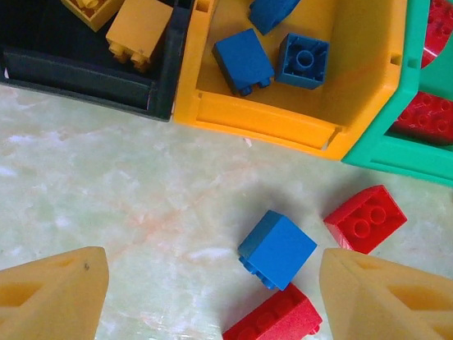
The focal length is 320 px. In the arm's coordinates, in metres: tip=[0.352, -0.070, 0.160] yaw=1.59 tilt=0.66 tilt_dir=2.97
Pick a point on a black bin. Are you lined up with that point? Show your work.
Black bin: at (71, 78)
Spot straight below the gripper: (186, 209)
Error right in the picture ≈ -0.075 m
Error up in the picture ≈ 0.082 m
Picture right, in the arm's axes = (cos(yaw), sin(yaw)) = (cos(1.59), sin(1.59)) = (-0.019, 1.000)
Picture up, in the arm's axes = (-sin(yaw), cos(yaw)) = (-1.000, -0.019)
Move = error right × picture right + error up × picture up = -0.075 × (-0.019, 1.000) + 0.082 × (-1.000, -0.019) = (-0.081, -0.077) m
Goal = tip + move = (0.352, -0.070) + (-0.081, -0.077) = (0.271, -0.147) m
Length of the move = √((-0.081)² + (-0.077)²) = 0.112 m
Lined up (within 0.02 m)? 0.112 ≥ 0.02, so no
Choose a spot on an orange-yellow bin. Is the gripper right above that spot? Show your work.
Orange-yellow bin: at (358, 103)
Spot straight below the gripper: (186, 209)
Error right in the picture ≈ 0.101 m
Error up in the picture ≈ 0.070 m
Picture right, in the arm's axes = (cos(yaw), sin(yaw)) = (cos(1.59), sin(1.59)) = (-0.019, 1.000)
Picture up, in the arm's axes = (-sin(yaw), cos(yaw)) = (-1.000, -0.019)
Move = error right × picture right + error up × picture up = 0.101 × (-0.019, 1.000) + 0.070 × (-1.000, -0.019) = (-0.072, 0.100) m
Goal = tip + move = (0.352, -0.070) + (-0.072, 0.100) = (0.280, 0.030) m
Length of the move = √((-0.072)² + 0.100²) = 0.123 m
Lined up (within 0.02 m)? 0.123 ≥ 0.02, so no
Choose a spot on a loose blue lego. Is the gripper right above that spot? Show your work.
Loose blue lego: at (277, 249)
Spot straight below the gripper: (186, 209)
Error right in the picture ≈ 0.059 m
Error up in the picture ≈ -0.023 m
Picture right, in the arm's axes = (cos(yaw), sin(yaw)) = (cos(1.59), sin(1.59)) = (-0.019, 1.000)
Picture up, in the arm's axes = (-sin(yaw), cos(yaw)) = (-1.000, -0.019)
Move = error right × picture right + error up × picture up = 0.059 × (-0.019, 1.000) + (-0.023) × (-1.000, -0.019) = (0.022, 0.059) m
Goal = tip + move = (0.352, -0.070) + (0.022, 0.059) = (0.374, -0.011) m
Length of the move = √(0.022² + 0.059²) = 0.063 m
Lined up (within 0.02 m)? 0.063 ≥ 0.02, so no
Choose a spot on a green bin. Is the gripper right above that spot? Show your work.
Green bin: at (407, 155)
Spot straight below the gripper: (186, 209)
Error right in the picture ≈ 0.146 m
Error up in the picture ≈ 0.039 m
Picture right, in the arm's axes = (cos(yaw), sin(yaw)) = (cos(1.59), sin(1.59)) = (-0.019, 1.000)
Picture up, in the arm's axes = (-sin(yaw), cos(yaw)) = (-1.000, -0.019)
Move = error right × picture right + error up × picture up = 0.146 × (-0.019, 1.000) + 0.039 × (-1.000, -0.019) = (-0.042, 0.145) m
Goal = tip + move = (0.352, -0.070) + (-0.042, 0.145) = (0.310, 0.075) m
Length of the move = √((-0.042)² + 0.145²) = 0.151 m
Lined up (within 0.02 m)? 0.151 ≥ 0.02, so no
